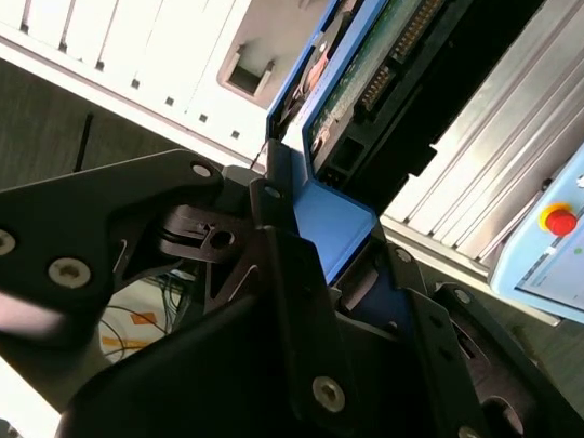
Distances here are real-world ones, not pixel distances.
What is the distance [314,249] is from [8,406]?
2.50 inches

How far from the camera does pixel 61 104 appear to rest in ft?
4.22

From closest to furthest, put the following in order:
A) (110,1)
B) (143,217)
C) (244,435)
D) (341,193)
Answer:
(244,435) → (143,217) → (341,193) → (110,1)

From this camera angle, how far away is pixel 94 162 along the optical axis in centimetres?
138.3

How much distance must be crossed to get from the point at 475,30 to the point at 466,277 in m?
0.53

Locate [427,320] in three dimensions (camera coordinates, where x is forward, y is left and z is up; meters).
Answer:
(0.098, -0.031, -0.023)

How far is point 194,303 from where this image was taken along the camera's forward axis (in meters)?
1.21

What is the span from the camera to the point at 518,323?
1744 mm

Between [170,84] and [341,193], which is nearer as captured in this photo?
[341,193]

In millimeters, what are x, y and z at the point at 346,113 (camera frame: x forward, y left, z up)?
(127, -16, 31)

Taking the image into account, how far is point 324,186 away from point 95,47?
16.24 inches

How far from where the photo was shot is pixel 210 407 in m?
0.06

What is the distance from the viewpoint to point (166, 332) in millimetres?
1542

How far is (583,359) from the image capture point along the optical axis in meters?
1.86

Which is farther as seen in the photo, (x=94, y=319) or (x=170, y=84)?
(x=170, y=84)

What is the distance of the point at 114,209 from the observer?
0.277ft

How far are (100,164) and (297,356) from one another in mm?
1473

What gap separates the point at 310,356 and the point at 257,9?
0.41 meters

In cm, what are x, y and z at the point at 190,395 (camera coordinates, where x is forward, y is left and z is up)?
(6.3, 1.5, -2.6)

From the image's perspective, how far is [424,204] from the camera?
53.2cm

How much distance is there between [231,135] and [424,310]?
16.40 inches

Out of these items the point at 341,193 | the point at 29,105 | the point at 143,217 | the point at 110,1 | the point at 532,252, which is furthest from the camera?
the point at 29,105

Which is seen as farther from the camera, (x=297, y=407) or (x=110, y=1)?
(x=110, y=1)
